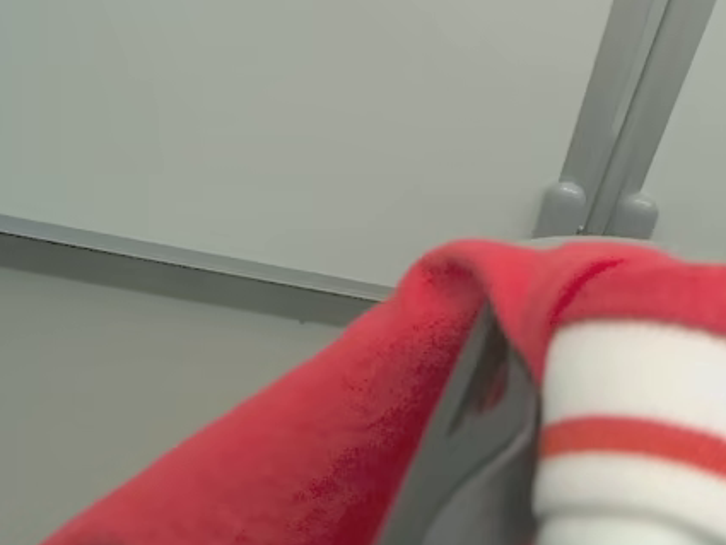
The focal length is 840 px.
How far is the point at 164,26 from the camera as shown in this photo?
712mm

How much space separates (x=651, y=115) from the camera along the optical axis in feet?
2.30

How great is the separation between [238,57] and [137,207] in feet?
0.61

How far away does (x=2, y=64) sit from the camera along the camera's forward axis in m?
0.75

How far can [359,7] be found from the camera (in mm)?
678

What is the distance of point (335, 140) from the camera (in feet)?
2.46

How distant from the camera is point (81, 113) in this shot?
0.77 metres

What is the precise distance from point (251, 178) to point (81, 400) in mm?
238

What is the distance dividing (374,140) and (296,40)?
0.11 m

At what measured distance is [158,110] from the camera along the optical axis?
2.487ft

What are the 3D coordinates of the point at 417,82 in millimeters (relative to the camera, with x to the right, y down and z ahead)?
(47, -160, 709)

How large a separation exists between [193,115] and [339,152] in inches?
4.95

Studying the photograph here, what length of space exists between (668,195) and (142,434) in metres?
0.50

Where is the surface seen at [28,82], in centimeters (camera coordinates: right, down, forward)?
(-27.5, -16.0, 76.0)

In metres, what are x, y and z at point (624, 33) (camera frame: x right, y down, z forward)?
(0.214, -0.198, 0.662)

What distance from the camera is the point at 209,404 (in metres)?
0.79

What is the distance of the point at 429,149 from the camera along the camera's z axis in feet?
2.44
